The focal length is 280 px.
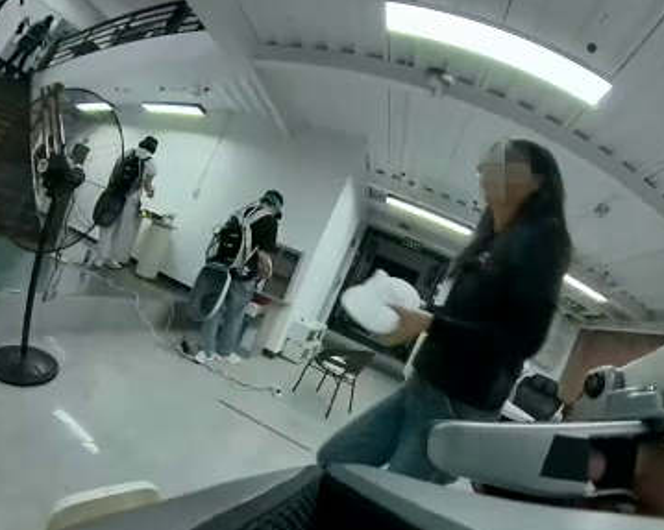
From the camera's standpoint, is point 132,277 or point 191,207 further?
point 191,207

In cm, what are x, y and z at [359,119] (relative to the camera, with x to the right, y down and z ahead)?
(30.4, -162.3, 304.2)

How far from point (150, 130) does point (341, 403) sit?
498.5 centimetres

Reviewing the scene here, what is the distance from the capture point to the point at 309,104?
3.066 meters

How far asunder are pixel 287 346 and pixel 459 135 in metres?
3.013

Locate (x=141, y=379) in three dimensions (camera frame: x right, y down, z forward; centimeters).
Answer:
(-125.1, 69.3, 148.8)

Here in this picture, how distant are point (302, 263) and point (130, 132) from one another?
3.965m

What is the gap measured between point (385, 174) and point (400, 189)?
0.994 feet

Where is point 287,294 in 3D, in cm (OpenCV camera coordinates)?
(-50.7, 32.9, 315.4)

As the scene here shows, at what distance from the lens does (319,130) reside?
3542 millimetres

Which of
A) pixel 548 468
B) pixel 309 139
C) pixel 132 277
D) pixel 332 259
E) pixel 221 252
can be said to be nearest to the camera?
pixel 548 468

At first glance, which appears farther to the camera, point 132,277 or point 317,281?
point 317,281

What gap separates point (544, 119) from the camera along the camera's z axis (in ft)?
5.971

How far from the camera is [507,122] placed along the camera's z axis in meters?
1.886

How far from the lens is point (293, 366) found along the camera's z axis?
313.4 centimetres

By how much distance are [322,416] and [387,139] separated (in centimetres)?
304.7

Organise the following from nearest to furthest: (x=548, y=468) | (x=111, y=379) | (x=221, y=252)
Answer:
(x=548, y=468)
(x=111, y=379)
(x=221, y=252)

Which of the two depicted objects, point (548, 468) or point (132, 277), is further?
point (132, 277)

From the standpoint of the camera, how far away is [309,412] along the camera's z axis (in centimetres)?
208.2

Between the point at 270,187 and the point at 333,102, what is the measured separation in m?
1.234

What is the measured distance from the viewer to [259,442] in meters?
1.402

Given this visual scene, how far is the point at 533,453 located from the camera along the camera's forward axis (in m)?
0.085

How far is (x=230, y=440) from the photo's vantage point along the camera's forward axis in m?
1.296
